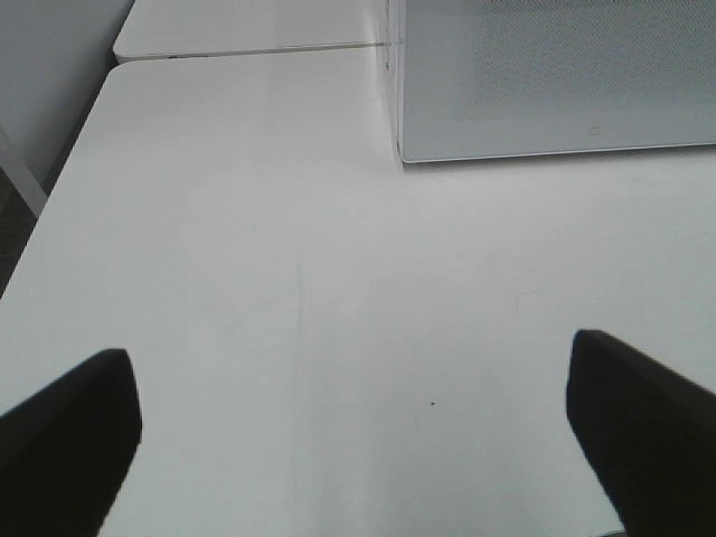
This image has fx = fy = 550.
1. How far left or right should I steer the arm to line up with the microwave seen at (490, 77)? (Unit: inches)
That's 4.5 inches right.
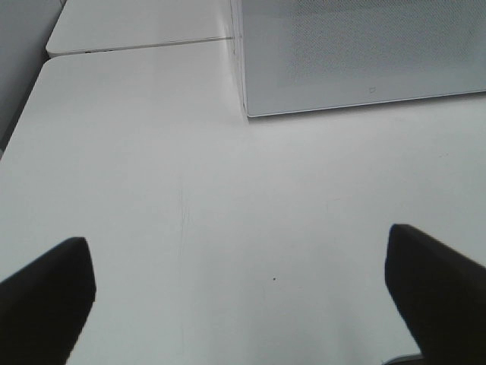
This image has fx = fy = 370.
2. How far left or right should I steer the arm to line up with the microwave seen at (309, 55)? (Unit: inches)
That's 3.5 inches right.
